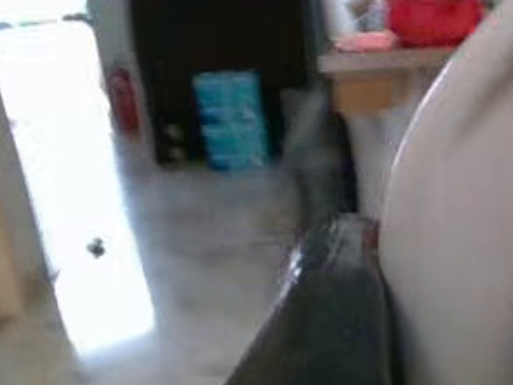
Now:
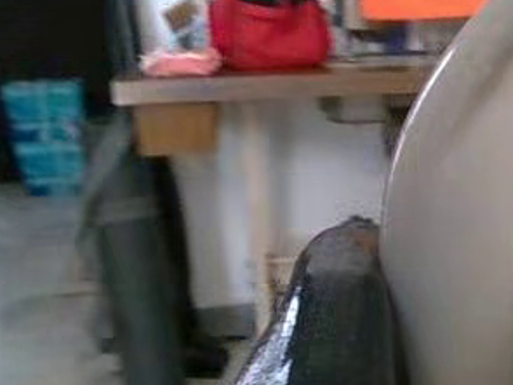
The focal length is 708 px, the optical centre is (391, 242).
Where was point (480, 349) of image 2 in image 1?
moved
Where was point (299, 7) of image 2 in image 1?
out of view
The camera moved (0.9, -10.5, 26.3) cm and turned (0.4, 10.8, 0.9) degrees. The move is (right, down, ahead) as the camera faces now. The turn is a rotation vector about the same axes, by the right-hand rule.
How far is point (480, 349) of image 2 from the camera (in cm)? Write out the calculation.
Match in image 1: it moved, so can't triangulate
Estimated depth: about 7.8 cm
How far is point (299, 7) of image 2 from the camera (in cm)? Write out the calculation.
Match in image 1: out of view, so can't triangulate
Estimated depth: about 109.9 cm
